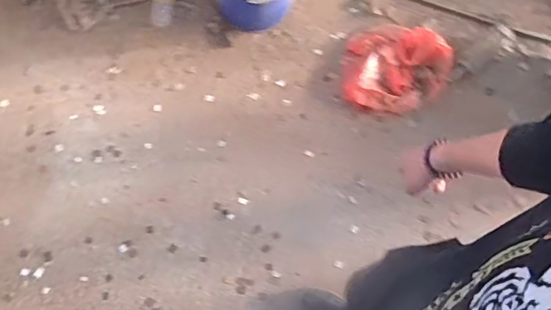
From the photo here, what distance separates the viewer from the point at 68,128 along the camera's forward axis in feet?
5.31

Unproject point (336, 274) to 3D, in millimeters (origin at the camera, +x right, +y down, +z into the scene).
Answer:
(192, 381, 1481)

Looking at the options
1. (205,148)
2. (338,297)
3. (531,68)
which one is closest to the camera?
(338,297)

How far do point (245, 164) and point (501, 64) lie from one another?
100.7 cm

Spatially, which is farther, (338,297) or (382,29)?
(382,29)

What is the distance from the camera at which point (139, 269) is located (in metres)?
1.47

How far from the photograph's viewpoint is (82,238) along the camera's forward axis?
4.966ft

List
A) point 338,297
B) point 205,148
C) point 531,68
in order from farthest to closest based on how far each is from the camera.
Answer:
point 531,68 → point 205,148 → point 338,297

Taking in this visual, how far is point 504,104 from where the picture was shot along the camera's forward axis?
1.71 meters

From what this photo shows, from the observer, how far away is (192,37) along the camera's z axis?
1768 millimetres

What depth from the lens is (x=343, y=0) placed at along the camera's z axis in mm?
1875

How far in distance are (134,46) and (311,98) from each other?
0.68 metres

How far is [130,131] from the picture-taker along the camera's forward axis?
1632mm

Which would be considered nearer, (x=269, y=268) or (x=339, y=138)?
(x=269, y=268)

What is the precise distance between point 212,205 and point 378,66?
77.1 centimetres

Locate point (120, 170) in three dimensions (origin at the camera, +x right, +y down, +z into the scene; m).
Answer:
(-0.531, 0.053, 1.586)

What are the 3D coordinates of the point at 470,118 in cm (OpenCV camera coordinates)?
(67.9, -12.2, 170.1)

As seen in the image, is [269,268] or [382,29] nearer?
[269,268]

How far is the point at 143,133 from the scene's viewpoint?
5.345 feet

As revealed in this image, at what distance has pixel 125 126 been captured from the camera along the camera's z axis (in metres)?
1.64

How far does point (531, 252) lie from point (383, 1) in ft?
5.66

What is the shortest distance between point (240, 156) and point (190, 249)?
0.36m

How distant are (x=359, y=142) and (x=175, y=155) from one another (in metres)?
0.65
